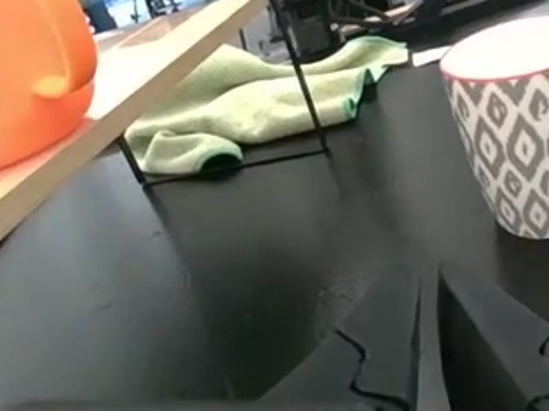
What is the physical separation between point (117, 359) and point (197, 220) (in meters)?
0.148

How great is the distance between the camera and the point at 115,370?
367mm

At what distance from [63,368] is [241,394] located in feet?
0.477

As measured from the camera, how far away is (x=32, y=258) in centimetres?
55.8

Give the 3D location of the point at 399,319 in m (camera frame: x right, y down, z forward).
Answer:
(0.017, 0.016, 0.077)

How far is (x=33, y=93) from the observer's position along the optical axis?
0.236 m

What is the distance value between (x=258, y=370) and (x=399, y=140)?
0.798ft

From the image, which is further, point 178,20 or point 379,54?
point 379,54

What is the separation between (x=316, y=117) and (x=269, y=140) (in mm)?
86

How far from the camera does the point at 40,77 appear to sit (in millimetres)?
234

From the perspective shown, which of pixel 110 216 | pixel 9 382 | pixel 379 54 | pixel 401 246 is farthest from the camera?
pixel 379 54

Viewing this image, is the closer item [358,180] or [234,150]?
[358,180]

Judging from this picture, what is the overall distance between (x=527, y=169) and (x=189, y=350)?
0.222 m

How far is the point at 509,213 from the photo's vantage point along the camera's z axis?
302 millimetres

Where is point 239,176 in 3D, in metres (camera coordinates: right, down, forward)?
(-0.029, -0.027, 0.534)

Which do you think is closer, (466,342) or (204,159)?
(466,342)

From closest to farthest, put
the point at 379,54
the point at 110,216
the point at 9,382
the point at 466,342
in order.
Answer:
the point at 466,342, the point at 9,382, the point at 110,216, the point at 379,54

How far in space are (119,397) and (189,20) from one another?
26.7 centimetres

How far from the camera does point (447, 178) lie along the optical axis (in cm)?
39.6

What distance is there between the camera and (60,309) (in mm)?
460

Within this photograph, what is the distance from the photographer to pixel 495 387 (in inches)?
2.61

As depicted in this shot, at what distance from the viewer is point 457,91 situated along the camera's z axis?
10.70 inches

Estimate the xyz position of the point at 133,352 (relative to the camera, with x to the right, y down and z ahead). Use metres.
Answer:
(-0.085, 0.092, 0.375)
